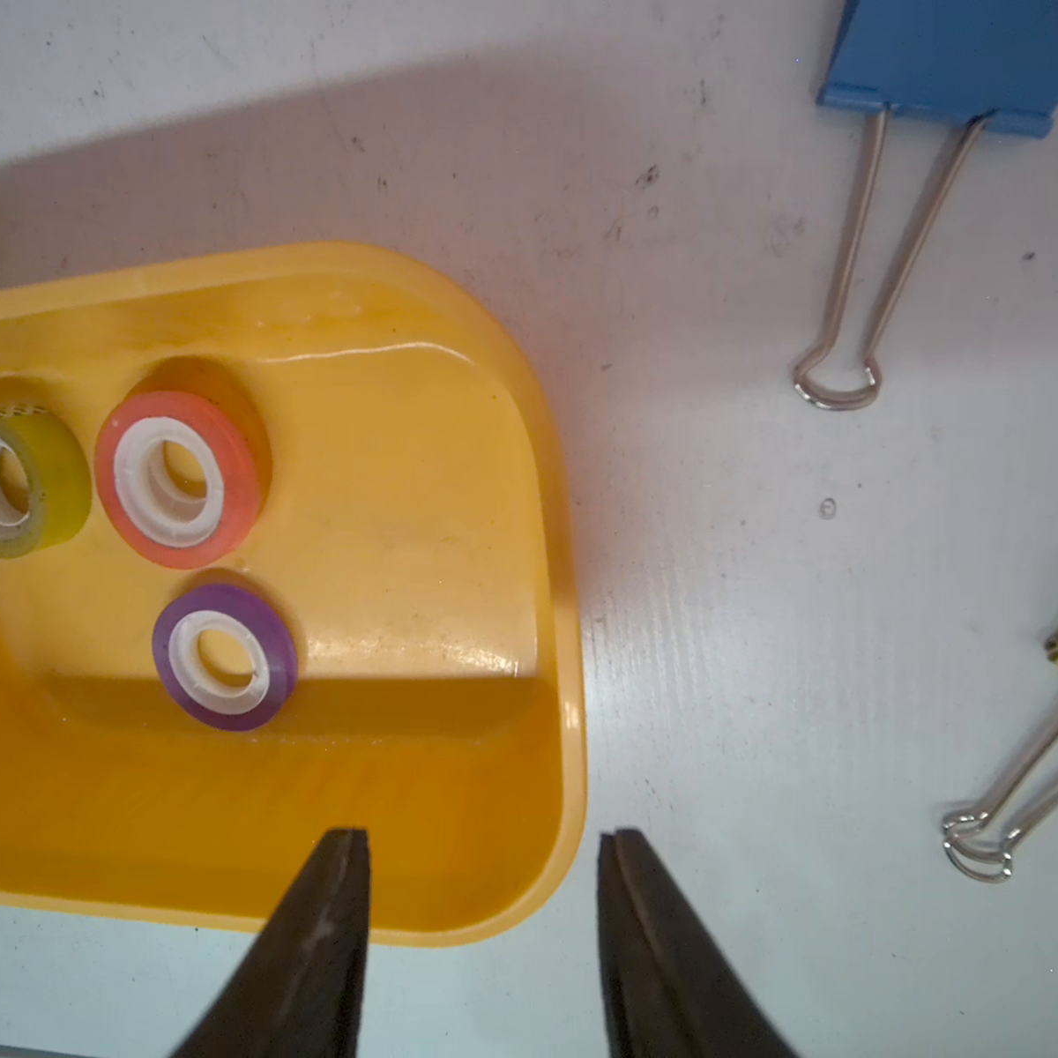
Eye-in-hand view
Question: When the purple roll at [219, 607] is moved to the glossy yellow-orange plastic storage box at [3, 743], does it go right or left in the photo?
Answer: left

Question: Considering only width, is the purple roll too wide to pass between fingers opened to 2.7 cm?
Answer: yes

